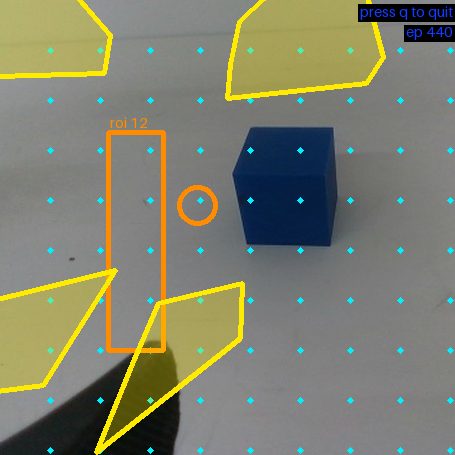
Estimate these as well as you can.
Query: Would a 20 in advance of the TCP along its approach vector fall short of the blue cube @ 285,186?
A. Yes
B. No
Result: B. No
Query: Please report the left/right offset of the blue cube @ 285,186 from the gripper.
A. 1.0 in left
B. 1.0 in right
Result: A. 1.0 in left
